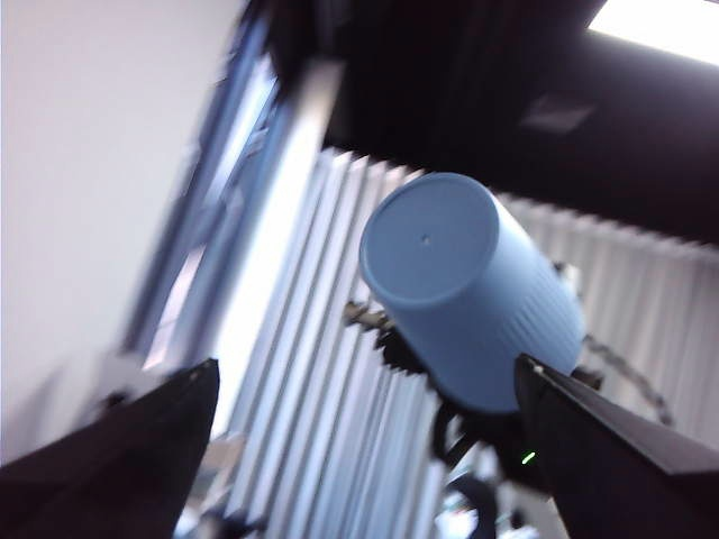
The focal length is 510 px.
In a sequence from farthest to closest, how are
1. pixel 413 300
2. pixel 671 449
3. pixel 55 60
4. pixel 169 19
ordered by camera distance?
pixel 169 19 → pixel 55 60 → pixel 413 300 → pixel 671 449

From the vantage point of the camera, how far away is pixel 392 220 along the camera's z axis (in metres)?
0.24

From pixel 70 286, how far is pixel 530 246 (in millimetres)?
1324

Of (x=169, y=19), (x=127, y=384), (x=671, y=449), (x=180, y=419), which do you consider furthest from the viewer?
(x=169, y=19)

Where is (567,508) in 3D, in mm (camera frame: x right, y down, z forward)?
(41, 49, 106)

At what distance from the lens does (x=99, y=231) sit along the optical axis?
4.413 ft

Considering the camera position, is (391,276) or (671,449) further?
(391,276)

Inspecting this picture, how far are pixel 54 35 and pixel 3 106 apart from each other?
0.19 m

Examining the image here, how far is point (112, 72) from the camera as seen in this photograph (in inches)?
49.11

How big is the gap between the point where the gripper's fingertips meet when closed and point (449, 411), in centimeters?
23.9

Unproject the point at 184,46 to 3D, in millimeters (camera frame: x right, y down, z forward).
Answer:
(-548, -671, 1536)

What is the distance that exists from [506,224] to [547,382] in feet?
0.37

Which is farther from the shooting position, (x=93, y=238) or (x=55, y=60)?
(x=93, y=238)

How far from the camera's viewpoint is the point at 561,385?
110 millimetres

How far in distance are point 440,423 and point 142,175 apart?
1372 mm

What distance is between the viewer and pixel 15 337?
44.05 inches

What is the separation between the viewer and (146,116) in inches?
56.38

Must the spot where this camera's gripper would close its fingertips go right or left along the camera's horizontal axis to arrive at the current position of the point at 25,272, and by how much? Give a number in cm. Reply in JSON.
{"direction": "left", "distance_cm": 74.6}

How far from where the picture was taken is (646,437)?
88mm

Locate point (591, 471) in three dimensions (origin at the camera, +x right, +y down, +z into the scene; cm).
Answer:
(4.2, 3.8, 9.7)

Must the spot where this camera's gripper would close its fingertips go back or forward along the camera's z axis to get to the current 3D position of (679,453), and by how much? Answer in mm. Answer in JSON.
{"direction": "back", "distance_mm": 49}

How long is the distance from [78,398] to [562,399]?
5.133ft

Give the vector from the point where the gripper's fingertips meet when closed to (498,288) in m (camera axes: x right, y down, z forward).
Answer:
(0.054, -0.019, 0.079)

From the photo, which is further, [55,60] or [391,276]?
[55,60]

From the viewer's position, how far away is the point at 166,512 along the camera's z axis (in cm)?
10.4

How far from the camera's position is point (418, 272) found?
0.23m
